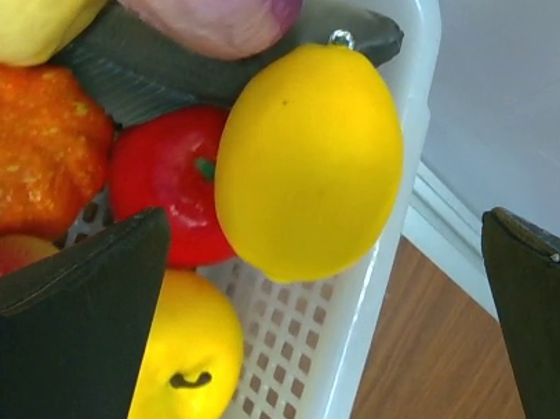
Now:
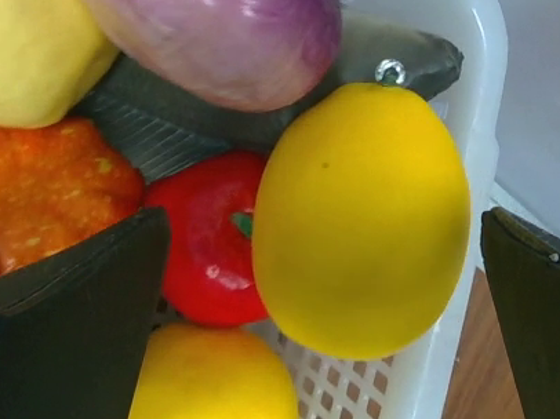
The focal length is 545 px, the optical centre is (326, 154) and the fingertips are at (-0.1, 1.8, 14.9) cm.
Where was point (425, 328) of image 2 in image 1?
[361, 253]
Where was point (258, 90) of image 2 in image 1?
[233, 33]
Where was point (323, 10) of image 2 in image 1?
out of view
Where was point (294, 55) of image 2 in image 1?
[265, 6]
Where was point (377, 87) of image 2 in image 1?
[330, 47]
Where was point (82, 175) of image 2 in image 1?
[60, 115]
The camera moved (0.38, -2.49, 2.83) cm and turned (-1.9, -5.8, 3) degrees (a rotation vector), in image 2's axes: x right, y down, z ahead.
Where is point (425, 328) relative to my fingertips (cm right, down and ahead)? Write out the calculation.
In image 1: (361, 253)
Lens distortion: small
Corrected for the turn = (361, 253) rotated by (1.9, 5.8, -3) degrees = (421, 232)
Shift in y = 232 - 328 = -96 px
Pixels from centre = 232 - 154 = 78 px
Depth = (focal length * move down - pixels from centre * move ahead) / shift = (545 * (-2.49) - 78 * 2.83) / (-96) = (-1357.05 - 220.74) / (-96) = -1577.79 / (-96) = 16.4 cm
Right of the camera = (x - centre x) * depth / focal length = (425 - 326) * 16.4 / 545 = 3.0 cm
Down from the camera = (y - centre y) * depth / focal length = (328 - 154) * 16.4 / 545 = 5.2 cm
From the fingertips = (right, down, depth) - fingertips = (3.0, 5.2, 16.4) - (-0.1, 1.8, 14.9) = (3.1, 3.4, 1.5) cm
If I closed now, would that point be between the fingertips? no
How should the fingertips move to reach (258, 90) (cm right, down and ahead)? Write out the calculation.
In image 1: (233, 33)
Lens distortion: small
Corrected for the turn = (233, 33) rotated by (1.9, 5.8, -3) degrees = (282, 19)
Shift in y = 19 - 90 = -71 px
Pixels from centre = 19 - 154 = -135 px
Depth = (focal length * move down - pixels from centre * move ahead) / shift = (545 * (-2.49) - (-135) * 2.83) / (-71) = (-1357.05 - (-382.05)) / (-71) = -975 / (-71) = 13.7 cm
Right of the camera = (x - centre x) * depth / focal length = (258 - 326) * 13.7 / 545 = -1.7 cm
Down from the camera = (y - centre y) * depth / focal length = (90 - 154) * 13.7 / 545 = -1.6 cm
From the fingertips = (right, down, depth) - fingertips = (-1.7, -1.6, 13.7) - (-0.1, 1.8, 14.9) = (-1.6, -3.4, -1.2) cm
If I closed now, would that point be between the fingertips? no
